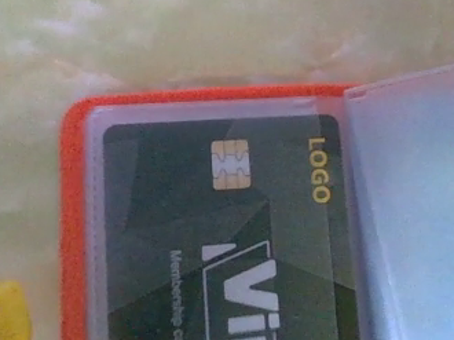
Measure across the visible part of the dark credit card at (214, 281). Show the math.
Real span ~ 5.5 cm
Edge pixels: (107, 286), (350, 275)
Span in pixels = sqrt((350 - 107)**2 + (286 - 275)**2) = 243 px
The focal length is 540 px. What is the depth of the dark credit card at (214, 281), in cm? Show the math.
Distance from the camera = focal length * real span / span in pixels = 540 * 5.5 / 243 = 12.2 cm
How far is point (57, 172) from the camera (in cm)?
12.7
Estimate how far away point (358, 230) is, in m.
0.130
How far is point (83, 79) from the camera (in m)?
0.132
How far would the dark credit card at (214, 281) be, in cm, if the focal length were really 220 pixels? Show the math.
Distance from the camera = focal length * real span / span in pixels = 220 * 5.5 / 243 = 5.0 cm
